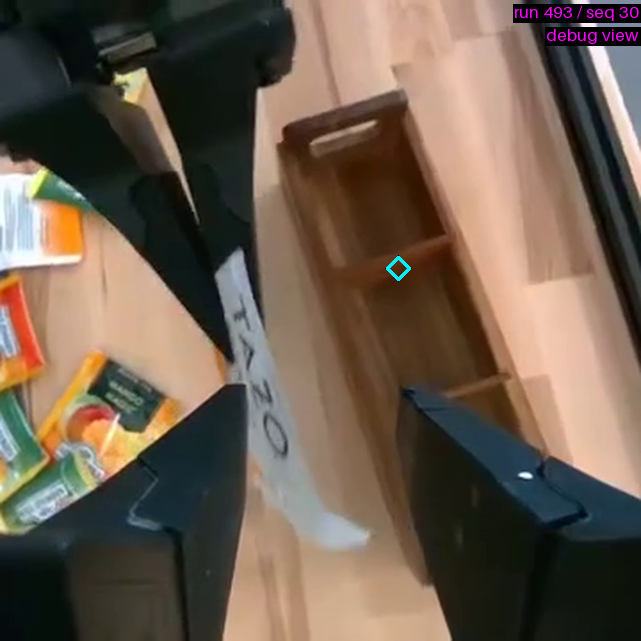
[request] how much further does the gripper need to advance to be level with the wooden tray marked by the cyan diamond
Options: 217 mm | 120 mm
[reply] 217 mm
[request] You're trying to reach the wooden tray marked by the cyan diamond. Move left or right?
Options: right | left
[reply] right
